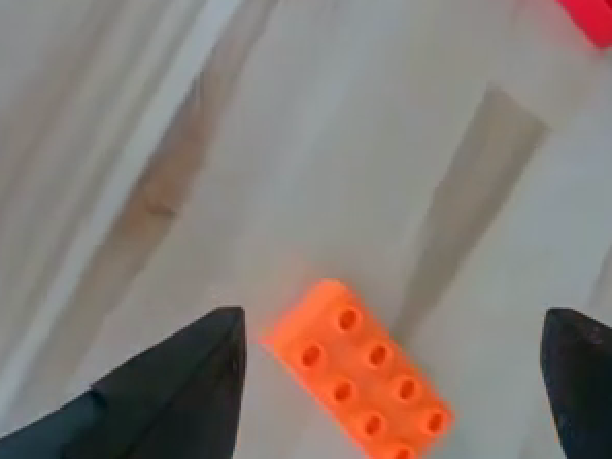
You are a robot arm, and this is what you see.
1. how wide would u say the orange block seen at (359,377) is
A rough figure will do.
I'd say 0.03 m.
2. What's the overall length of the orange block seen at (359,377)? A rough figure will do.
It measures roughly 0.07 m.
